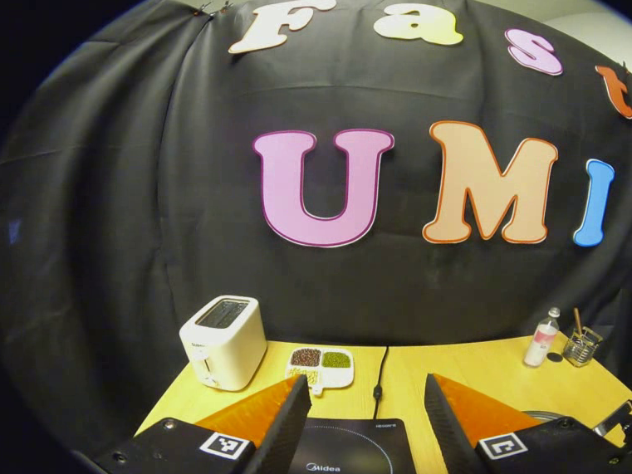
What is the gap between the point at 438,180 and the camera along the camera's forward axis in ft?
1.722

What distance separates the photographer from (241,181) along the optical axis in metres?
0.608

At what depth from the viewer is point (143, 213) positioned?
586 millimetres

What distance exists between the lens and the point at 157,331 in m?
0.598

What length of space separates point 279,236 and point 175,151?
0.399m

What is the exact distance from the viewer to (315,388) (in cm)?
46.5

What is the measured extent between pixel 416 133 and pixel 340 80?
23.5cm

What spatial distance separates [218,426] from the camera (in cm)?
7.8

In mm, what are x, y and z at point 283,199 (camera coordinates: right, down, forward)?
(-75, -96, 597)

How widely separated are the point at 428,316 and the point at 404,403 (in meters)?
0.270

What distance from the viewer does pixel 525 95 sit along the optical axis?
42.6 centimetres

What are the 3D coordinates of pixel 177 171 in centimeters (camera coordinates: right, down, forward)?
(-37.5, -20.1, 62.1)

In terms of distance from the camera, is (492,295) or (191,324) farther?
(492,295)

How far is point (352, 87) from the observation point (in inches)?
20.55

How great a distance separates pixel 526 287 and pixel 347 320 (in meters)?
0.510

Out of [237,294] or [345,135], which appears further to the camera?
[237,294]

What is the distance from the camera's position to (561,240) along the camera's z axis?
49.9 cm

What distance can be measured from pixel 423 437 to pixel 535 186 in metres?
0.679

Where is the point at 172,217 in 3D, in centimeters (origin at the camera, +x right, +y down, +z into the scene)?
(-38.7, -6.7, 63.6)
